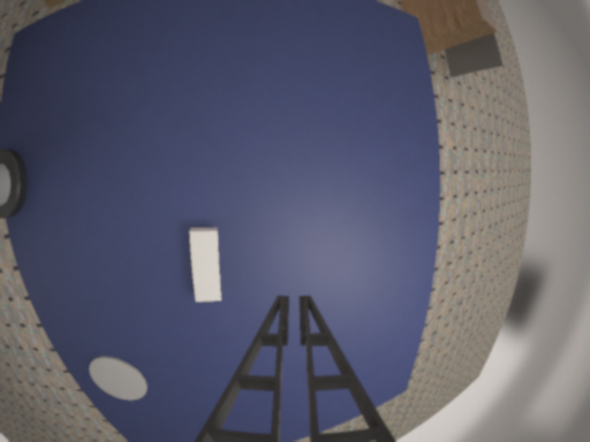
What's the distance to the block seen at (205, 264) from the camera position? Approx. 25.3 centimetres
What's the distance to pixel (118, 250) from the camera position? Approx. 23.0 centimetres
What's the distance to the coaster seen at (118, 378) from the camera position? Approx. 24.5 centimetres
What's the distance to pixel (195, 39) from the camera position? Approx. 21.1 centimetres
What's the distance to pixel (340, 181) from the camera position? Approx. 30.8 centimetres
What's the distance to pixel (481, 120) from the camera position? Approx. 176.3 centimetres
